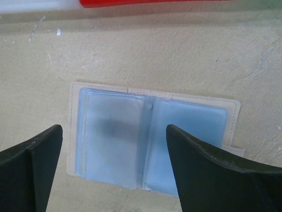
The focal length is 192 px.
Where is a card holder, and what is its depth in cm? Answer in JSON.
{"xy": [154, 141], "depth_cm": 18.9}
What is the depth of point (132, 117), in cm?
18.8
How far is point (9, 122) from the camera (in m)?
0.220
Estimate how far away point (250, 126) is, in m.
0.171
